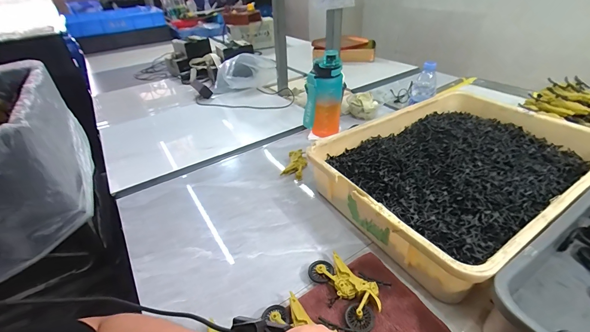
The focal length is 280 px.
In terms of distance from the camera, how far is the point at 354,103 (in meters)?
0.82

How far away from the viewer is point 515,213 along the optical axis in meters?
0.46

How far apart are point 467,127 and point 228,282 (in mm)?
609

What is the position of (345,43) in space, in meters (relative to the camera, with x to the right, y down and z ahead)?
(0.248, -0.602, 1.392)

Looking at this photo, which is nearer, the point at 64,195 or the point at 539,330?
the point at 539,330

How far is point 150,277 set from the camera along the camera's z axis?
45.5 cm

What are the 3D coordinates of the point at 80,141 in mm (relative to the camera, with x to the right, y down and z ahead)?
(-498, -57, 657)

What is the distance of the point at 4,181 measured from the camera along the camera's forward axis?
40.8 centimetres

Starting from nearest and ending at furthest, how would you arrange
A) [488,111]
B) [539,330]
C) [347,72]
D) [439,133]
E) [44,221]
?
[539,330] → [44,221] → [439,133] → [488,111] → [347,72]

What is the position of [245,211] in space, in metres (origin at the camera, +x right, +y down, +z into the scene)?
(-0.098, 0.090, 0.565)

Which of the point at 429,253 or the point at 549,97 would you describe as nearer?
the point at 429,253

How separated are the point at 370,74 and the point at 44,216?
117.0 centimetres

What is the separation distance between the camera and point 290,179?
639 mm

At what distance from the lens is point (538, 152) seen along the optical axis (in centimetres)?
59.5

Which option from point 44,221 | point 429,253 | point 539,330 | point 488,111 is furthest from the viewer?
point 488,111

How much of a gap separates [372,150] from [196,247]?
1.287 ft

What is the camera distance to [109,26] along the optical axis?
1.78 meters

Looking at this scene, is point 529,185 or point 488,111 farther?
point 488,111

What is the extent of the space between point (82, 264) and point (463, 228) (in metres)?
0.71

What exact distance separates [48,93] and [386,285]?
740 mm

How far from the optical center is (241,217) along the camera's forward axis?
0.55 m

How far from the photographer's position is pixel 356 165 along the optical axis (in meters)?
0.58
